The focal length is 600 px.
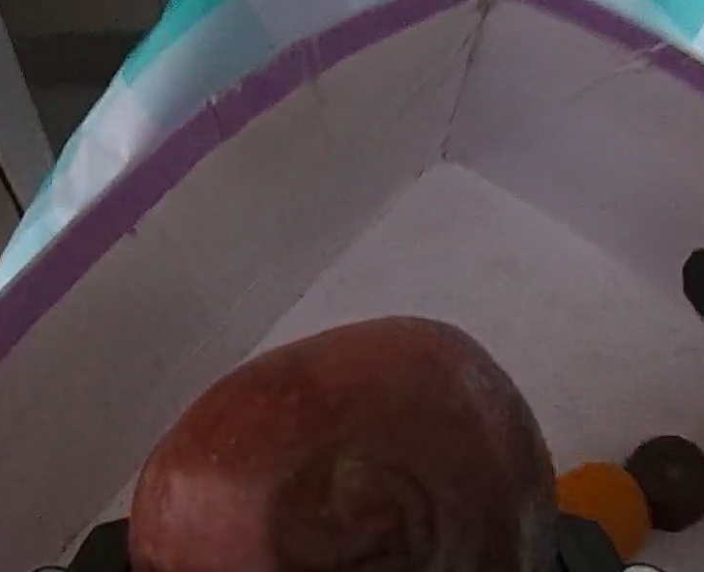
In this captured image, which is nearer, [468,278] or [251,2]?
[251,2]

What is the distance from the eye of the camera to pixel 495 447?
7.5cm

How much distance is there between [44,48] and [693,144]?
18.78 inches

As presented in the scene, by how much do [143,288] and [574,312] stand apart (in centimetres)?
19.2

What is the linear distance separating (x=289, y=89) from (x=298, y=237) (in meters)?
0.07

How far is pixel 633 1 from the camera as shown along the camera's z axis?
1.141 ft

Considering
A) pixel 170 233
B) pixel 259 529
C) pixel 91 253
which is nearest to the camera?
pixel 259 529

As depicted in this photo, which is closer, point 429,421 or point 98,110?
point 429,421

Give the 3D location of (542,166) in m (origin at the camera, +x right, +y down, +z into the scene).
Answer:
(0.093, -0.059, 0.276)

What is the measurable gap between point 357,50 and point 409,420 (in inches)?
5.89

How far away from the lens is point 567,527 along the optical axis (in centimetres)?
8.8

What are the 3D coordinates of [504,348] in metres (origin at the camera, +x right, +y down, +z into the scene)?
(0.066, 0.027, 0.251)

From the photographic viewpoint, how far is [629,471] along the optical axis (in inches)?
8.27

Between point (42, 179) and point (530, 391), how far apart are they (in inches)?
19.00

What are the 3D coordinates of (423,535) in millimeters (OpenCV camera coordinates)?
(8, 29, 65)

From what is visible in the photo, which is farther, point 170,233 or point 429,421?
point 170,233

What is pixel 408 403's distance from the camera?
75 millimetres

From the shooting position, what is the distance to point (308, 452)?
0.228ft

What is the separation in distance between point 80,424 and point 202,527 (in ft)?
0.36

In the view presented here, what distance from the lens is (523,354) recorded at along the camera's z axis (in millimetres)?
250

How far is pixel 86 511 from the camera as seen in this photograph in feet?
0.61

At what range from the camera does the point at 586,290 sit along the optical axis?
26.9 centimetres

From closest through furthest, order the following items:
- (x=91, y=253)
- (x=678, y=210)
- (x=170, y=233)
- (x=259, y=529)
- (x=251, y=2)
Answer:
(x=259, y=529) → (x=91, y=253) → (x=170, y=233) → (x=251, y=2) → (x=678, y=210)
